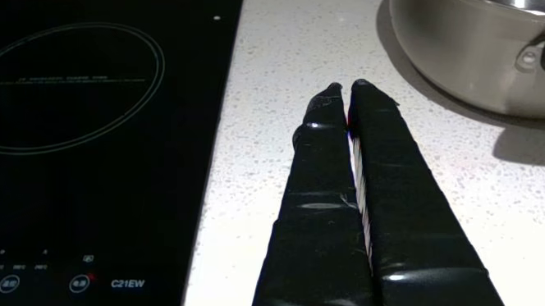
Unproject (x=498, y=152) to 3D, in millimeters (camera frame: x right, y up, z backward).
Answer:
(154, 1, -351)

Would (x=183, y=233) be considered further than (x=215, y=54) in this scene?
No

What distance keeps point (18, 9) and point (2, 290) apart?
0.308 meters

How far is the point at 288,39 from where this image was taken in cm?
45.1

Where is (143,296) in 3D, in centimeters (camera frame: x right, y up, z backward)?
(-7.3, -8.1, -31.2)

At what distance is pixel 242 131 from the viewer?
15.33 inches

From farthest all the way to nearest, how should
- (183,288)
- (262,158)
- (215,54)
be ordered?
(215,54)
(262,158)
(183,288)

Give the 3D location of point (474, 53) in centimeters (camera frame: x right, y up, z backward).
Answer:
(13.1, 6.5, -33.4)

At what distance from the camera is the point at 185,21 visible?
1.581ft

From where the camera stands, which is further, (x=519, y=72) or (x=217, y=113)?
(x=217, y=113)

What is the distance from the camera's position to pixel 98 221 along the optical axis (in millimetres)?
350

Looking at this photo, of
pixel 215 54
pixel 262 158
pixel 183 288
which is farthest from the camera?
pixel 215 54

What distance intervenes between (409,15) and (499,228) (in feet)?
0.513

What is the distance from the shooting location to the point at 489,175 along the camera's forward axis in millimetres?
338

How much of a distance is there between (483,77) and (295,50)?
0.162 meters

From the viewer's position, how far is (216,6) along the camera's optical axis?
493 mm

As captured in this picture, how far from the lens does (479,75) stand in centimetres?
34.3

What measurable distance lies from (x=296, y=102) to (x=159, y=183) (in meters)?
0.118

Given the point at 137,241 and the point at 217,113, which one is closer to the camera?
the point at 137,241

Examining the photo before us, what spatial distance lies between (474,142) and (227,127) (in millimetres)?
177

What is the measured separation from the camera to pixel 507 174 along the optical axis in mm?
338

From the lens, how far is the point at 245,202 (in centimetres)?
35.0

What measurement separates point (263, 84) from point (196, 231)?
137 millimetres
